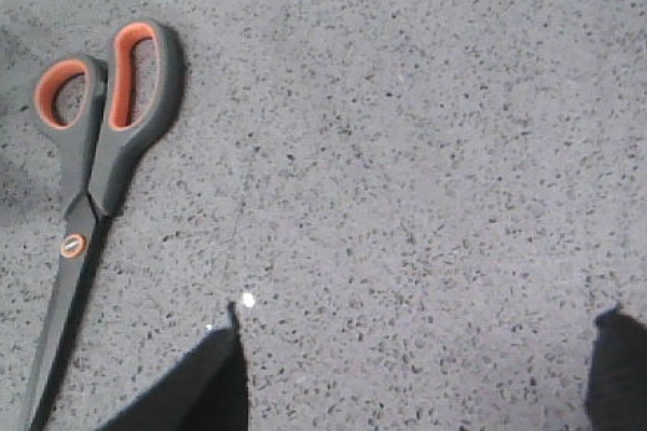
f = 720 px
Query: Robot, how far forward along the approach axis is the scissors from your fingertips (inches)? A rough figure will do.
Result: 8
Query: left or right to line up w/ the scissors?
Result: left
